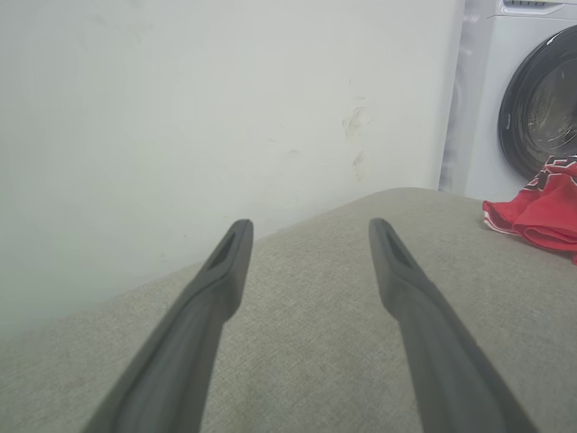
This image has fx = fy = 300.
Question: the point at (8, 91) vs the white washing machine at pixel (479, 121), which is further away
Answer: Of the pair the point at (8, 91) and the white washing machine at pixel (479, 121), the one farther out is the white washing machine at pixel (479, 121).

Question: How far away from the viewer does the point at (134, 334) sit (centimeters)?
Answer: The z-distance from the camera to the point at (134, 334) is 23.8 centimeters.

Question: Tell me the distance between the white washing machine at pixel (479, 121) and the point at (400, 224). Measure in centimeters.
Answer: The straight-line distance between the white washing machine at pixel (479, 121) and the point at (400, 224) is 70.9 centimeters.

